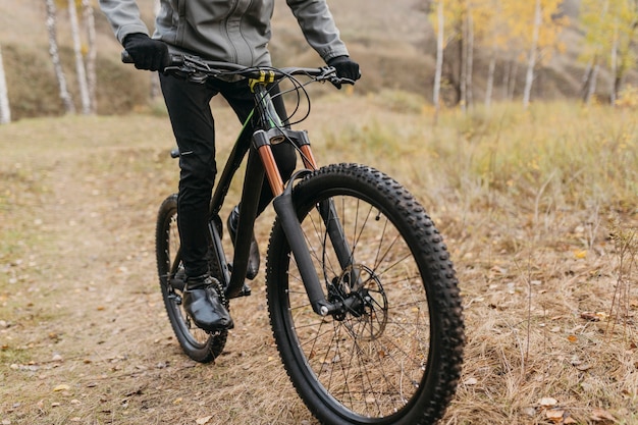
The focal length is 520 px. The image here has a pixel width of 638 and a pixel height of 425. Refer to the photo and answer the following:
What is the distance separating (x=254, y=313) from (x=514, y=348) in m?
1.88

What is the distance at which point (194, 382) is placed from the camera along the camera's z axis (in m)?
2.80

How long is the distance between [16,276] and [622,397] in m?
4.88

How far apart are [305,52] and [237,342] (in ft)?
107

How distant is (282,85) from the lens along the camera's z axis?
18.8m

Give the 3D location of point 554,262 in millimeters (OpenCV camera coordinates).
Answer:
(1508, 319, 3350)

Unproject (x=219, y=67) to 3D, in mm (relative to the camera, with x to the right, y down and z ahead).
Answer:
(-435, -634, 2297)

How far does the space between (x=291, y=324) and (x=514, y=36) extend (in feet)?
78.8

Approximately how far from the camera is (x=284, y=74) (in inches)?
83.8

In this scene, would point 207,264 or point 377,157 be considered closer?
point 207,264

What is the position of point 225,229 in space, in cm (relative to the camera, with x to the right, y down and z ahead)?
(-105, 19, 590)

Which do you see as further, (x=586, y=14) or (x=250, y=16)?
(x=586, y=14)

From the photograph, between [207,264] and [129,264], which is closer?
[207,264]

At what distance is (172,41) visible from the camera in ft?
7.95

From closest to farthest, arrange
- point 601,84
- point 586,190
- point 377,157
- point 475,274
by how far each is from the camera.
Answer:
point 475,274 < point 586,190 < point 377,157 < point 601,84

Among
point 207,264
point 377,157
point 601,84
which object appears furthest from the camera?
point 601,84

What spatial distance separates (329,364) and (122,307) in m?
2.30

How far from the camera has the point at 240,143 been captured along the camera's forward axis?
2500 millimetres

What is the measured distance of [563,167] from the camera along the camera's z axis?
4824mm

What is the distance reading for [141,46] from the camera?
1968 mm

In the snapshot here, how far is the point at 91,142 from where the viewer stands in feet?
39.3

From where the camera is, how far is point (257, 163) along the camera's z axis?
7.23 ft

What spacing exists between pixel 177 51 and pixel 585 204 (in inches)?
130
